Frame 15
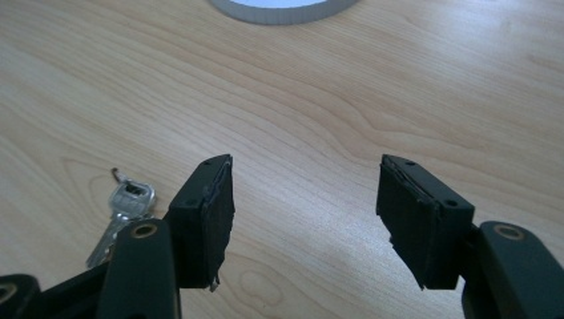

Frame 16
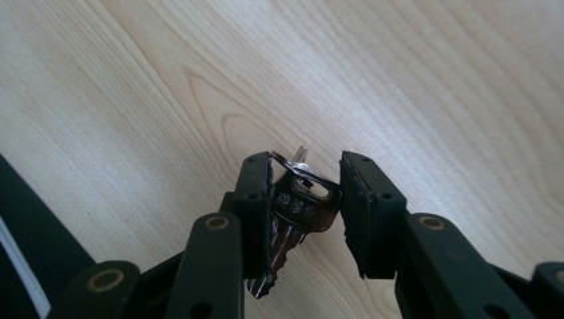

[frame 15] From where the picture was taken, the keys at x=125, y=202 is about 16.9 cm away.
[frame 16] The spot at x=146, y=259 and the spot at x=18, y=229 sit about 6.7 cm from each other.
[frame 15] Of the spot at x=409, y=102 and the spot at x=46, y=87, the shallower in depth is the spot at x=409, y=102.
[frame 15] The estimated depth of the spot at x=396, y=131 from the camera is 18.7 cm.
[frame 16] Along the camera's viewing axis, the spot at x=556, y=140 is 14.7 cm out.
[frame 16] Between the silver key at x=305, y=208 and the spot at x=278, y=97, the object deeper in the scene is the spot at x=278, y=97.
